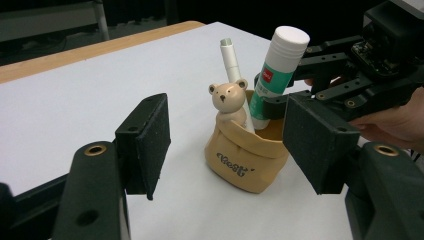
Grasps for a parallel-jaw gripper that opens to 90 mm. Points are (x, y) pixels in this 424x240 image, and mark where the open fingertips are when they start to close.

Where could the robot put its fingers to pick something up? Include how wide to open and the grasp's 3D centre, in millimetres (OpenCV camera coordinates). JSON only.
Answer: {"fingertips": [[187, 93], [266, 130]], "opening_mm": 82, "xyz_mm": [11, -9, 195]}

